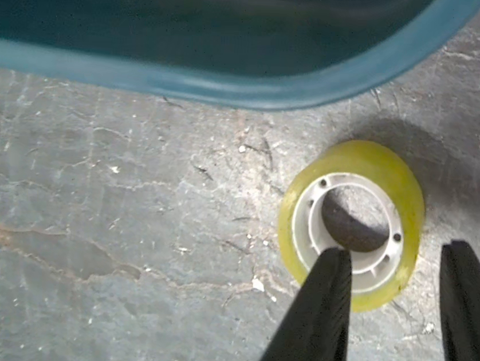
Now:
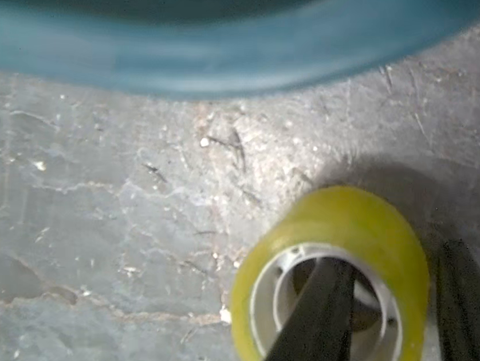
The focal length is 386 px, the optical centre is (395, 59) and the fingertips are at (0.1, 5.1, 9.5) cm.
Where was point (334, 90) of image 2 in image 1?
[338, 108]
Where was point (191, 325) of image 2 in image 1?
[229, 292]
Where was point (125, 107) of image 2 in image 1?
[182, 123]
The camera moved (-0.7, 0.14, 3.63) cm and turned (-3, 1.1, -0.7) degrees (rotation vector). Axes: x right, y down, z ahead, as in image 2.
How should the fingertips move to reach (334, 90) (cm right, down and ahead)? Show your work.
Match in image 1: (338, 108)
Lens distortion: small
Without the rotation = (338, 108) rotated by (3, -1.1, 0.7) degrees = (330, 87)
Disparity in x = 330 - 334 = -4 px, too small to triangulate
Depth ≈ 10.0 cm
Right of the camera = (x - centre x) · depth / focal length = (334 - 395) · 10.0 / 386 = -1.6 cm
Down from the camera = (y - centre y) · depth / focal length = (90 - 59) · 10.0 / 386 = 0.8 cm
From the fingertips = (right, down, depth) - fingertips = (-1.6, 0.8, 10.0) - (0.1, 5.1, 9.5) = (-1.7, -4.3, 0.5) cm
Between the fingers? no
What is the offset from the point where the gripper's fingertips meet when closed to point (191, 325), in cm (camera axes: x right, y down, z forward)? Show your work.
Match in image 1: (229, 292)
Lens distortion: small
Without the rotation = (229, 292) rotated by (3, -1.1, 0.7) degrees = (223, 265)
Disparity in y = 265 - 325 = -60 px
Pixels from centre = 265 - 59 = 206 px
Depth = (focal length · move down - pixels from centre · move ahead) / disparity = (386 · 0.14 - 206 · 3.63) / (-60) = (54.04 - 747.78) / (-60) = -693.74 / (-60) = 11.6 cm
Right of the camera ≈ -6.2 cm
Down from the camera ≈ 7.5 cm
From the fingertips = (right, down, depth) - fingertips = (-6.2, 7.5, 11.6) - (0.1, 5.1, 9.5) = (-6.3, 2.4, 2.1) cm
Between the fingers? no
